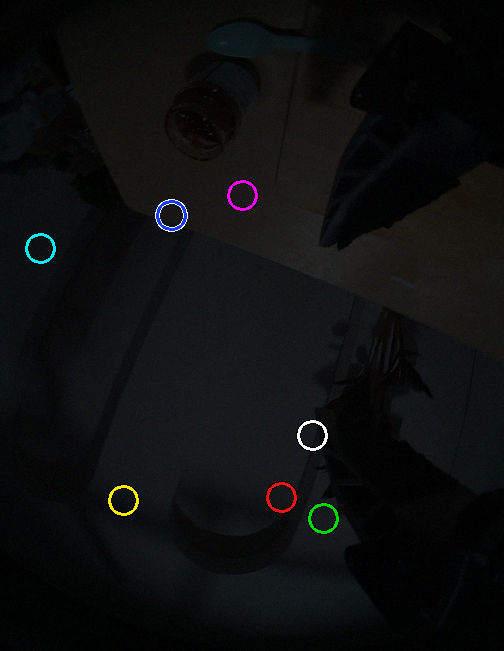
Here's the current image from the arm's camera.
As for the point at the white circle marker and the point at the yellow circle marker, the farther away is the point at the white circle marker.
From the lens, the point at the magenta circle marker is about thirty-four centimetres away.
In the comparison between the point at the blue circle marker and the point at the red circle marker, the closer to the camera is the point at the blue circle marker.
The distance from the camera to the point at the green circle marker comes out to one hundred forty-two centimetres.
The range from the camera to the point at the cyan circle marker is one hundred fifty-three centimetres.
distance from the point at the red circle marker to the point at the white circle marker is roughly forty-seven centimetres
